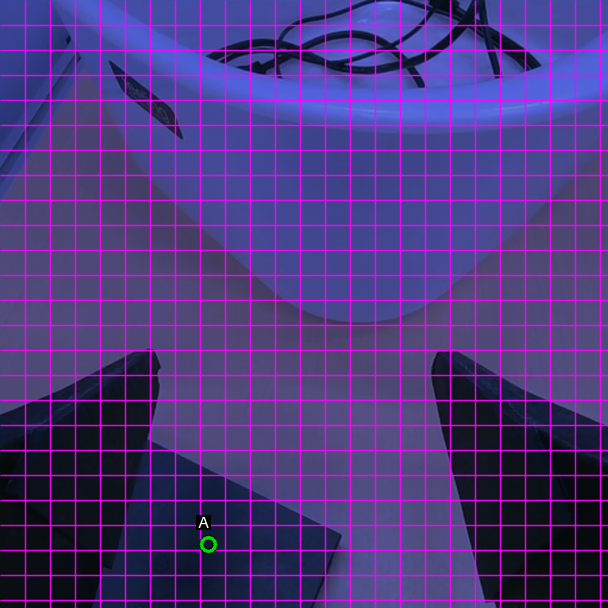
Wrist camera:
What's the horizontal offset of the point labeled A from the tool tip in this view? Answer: 3.2 centimetres to the left.
